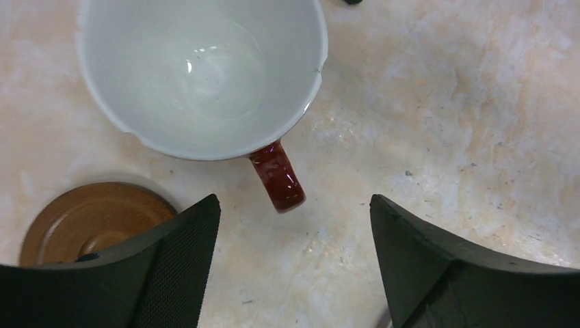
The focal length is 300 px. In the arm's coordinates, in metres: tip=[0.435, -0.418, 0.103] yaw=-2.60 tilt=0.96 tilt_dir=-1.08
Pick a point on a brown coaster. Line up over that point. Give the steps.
Brown coaster: pixel (88, 219)
Spot straight below the gripper: (294, 202)
Error right in the picture ≈ -0.137 m
Error up in the picture ≈ -0.014 m
Picture right, in the arm's axes = (cos(yaw), sin(yaw)) = (cos(-2.60), sin(-2.60)) = (-0.857, -0.516)
Picture up, in the arm's axes = (-sin(yaw), cos(yaw)) = (0.516, -0.857)
Move = error right · picture right + error up · picture up = -0.137 · (-0.857, -0.516) + (-0.014) · (0.516, -0.857) = (0.110, 0.083) m
Target = tip + move = (0.435, -0.418) + (0.110, 0.083) = (0.545, -0.335) m
Distance to move = √(0.110² + 0.083²) = 0.138 m
Lined up already (within 0.02 m)? 0.138 ≥ 0.02, so no
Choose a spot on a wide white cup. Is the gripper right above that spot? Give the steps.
Wide white cup: pixel (205, 76)
Spot straight below the gripper: (294, 202)
Error right in the picture ≈ -0.058 m
Error up in the picture ≈ 0.084 m
Picture right, in the arm's axes = (cos(yaw), sin(yaw)) = (cos(-2.60), sin(-2.60)) = (-0.857, -0.516)
Picture up, in the arm's axes = (-sin(yaw), cos(yaw)) = (0.516, -0.857)
Move = error right · picture right + error up · picture up = -0.058 · (-0.857, -0.516) + 0.084 · (0.516, -0.857) = (0.093, -0.042) m
Target = tip + move = (0.435, -0.418) + (0.093, -0.042) = (0.528, -0.460) m
Distance to move = √(0.093² + (-0.042)²) = 0.102 m
Lined up (within 0.02 m)? 0.102 ≥ 0.02, so no
